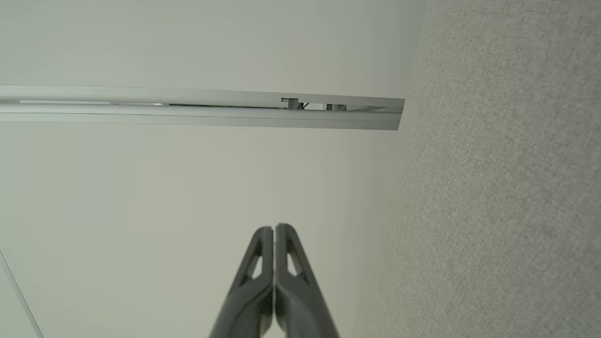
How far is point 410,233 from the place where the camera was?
0.325 meters

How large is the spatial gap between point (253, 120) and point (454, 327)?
54.9cm

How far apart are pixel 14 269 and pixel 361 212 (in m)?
0.905

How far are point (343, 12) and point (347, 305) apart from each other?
69.9 cm

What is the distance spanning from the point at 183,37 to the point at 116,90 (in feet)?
0.560

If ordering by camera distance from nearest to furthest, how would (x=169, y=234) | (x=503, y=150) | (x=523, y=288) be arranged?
(x=523, y=288)
(x=503, y=150)
(x=169, y=234)

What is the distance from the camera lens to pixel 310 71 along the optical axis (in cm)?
67.1

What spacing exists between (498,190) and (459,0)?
6.68 inches

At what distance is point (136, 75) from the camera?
2.097 feet

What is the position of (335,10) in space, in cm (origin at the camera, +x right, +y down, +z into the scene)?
(6.2, -28.7, 63.5)

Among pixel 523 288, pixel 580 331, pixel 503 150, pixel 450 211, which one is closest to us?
pixel 580 331

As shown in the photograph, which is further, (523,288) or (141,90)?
(141,90)

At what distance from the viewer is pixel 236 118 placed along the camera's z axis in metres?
0.684

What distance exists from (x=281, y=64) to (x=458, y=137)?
467mm

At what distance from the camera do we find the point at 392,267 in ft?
1.197

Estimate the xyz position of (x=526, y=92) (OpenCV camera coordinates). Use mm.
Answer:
(125, -42, 195)

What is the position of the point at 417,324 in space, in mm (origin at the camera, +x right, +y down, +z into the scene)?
(104, 138, 285)

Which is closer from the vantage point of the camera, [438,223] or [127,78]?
[438,223]

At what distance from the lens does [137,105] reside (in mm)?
652

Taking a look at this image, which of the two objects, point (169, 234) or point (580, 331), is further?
point (169, 234)

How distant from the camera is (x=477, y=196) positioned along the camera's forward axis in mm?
226

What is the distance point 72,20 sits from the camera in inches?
23.37

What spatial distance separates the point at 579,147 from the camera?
0.519ft
